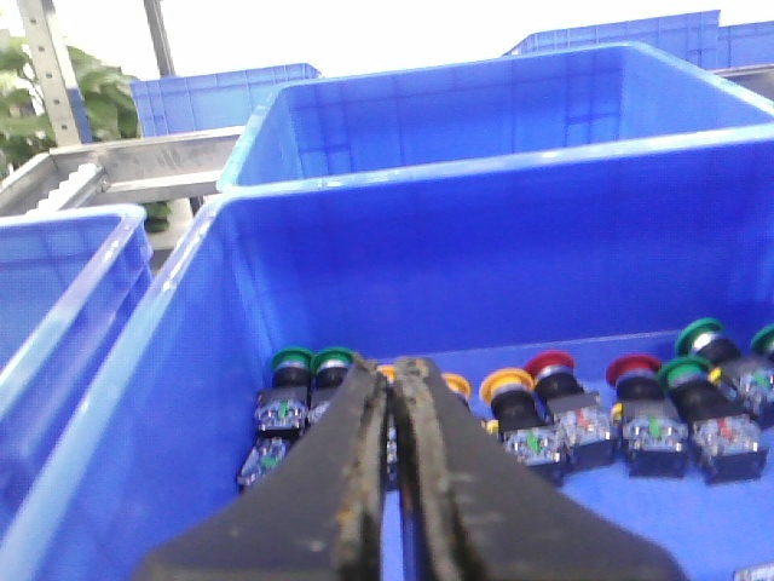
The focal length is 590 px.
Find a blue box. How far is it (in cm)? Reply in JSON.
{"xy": [371, 127], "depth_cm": 72.2}
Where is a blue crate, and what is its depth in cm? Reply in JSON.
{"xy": [221, 99], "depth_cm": 140.8}
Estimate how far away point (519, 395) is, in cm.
40.2
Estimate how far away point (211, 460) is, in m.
0.332
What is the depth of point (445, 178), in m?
0.409
